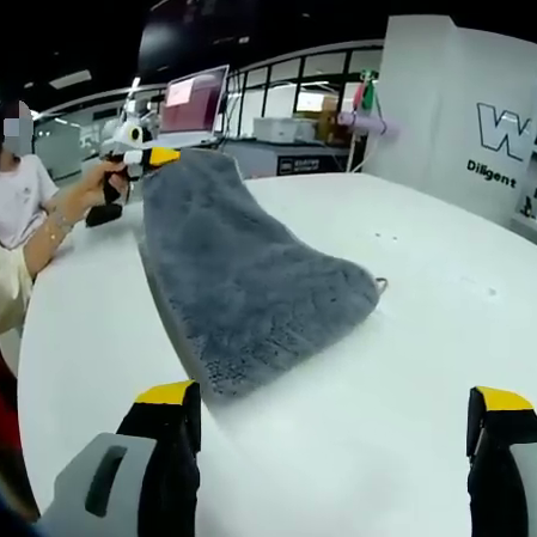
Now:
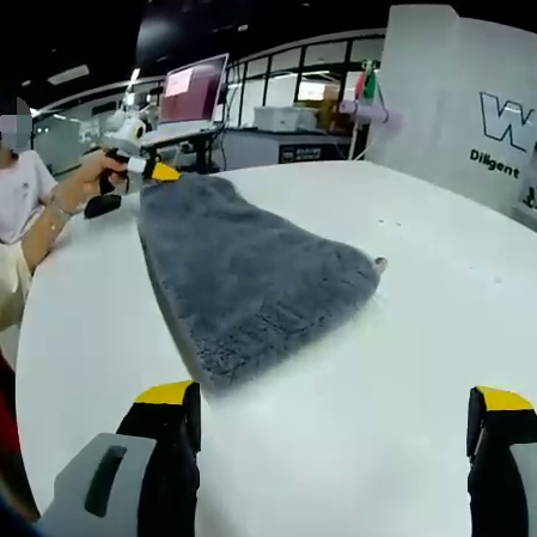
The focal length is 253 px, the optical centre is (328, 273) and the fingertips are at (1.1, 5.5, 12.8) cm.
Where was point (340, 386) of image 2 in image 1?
[341, 403]
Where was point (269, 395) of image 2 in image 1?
[273, 412]
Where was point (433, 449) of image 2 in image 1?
[431, 460]
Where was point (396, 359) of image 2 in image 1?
[396, 375]
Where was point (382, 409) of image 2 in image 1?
[381, 424]
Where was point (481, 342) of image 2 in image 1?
[478, 355]
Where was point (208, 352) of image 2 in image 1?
[221, 376]
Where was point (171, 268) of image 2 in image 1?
[176, 284]
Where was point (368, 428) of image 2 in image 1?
[368, 442]
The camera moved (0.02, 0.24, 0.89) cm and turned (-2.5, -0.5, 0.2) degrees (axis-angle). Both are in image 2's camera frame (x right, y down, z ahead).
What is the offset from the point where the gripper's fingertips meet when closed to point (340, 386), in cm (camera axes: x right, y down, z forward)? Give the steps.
In image 1: (341, 403)
Lens distortion: too large to triangulate
Depth by eye ≈ 17.4 cm
Right of the camera ≈ 0.9 cm
Down from the camera ≈ 8.4 cm
From the fingertips = (right, down, depth) - fingertips = (0.9, 8.4, 17.4) - (1.1, 5.5, 12.8) = (-0.2, 2.9, 4.6) cm
Between the fingers? no
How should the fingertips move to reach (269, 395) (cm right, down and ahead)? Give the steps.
In image 1: (273, 412)
Lens distortion: too large to triangulate
Depth by eye ≈ 16.0 cm
Right of the camera ≈ -4.1 cm
Down from the camera ≈ 8.6 cm
From the fingertips = (right, down, depth) - fingertips = (-4.1, 8.6, 16.0) - (1.1, 5.5, 12.8) = (-5.2, 3.1, 3.2) cm
Between the fingers? no
